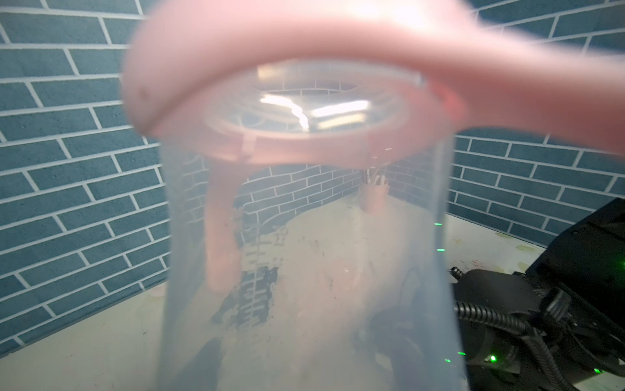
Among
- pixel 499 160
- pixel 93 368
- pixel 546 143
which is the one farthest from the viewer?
pixel 499 160

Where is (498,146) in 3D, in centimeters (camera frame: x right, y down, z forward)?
(55.2, -16.9, 62.4)

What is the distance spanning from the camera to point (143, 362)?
1.242 feet

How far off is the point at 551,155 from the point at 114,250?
106.1cm

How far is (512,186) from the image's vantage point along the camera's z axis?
0.625 meters

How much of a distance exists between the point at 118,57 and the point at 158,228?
0.326m

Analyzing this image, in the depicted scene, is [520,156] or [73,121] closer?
[73,121]

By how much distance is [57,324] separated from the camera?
0.450 meters

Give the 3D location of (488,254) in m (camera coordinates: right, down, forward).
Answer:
(0.457, 0.106, 0.546)

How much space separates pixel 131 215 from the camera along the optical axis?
0.482 metres

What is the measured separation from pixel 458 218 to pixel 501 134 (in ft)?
0.810

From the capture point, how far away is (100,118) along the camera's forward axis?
0.397 meters

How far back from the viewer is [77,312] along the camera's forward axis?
18.44 inches

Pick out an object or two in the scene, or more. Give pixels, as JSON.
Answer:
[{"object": "pink looped-handle ring", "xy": [305, 51]}]

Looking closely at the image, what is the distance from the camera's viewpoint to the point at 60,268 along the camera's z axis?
1.404 feet

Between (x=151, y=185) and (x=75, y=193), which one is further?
(x=151, y=185)

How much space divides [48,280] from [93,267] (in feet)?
0.214

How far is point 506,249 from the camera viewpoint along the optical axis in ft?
1.842
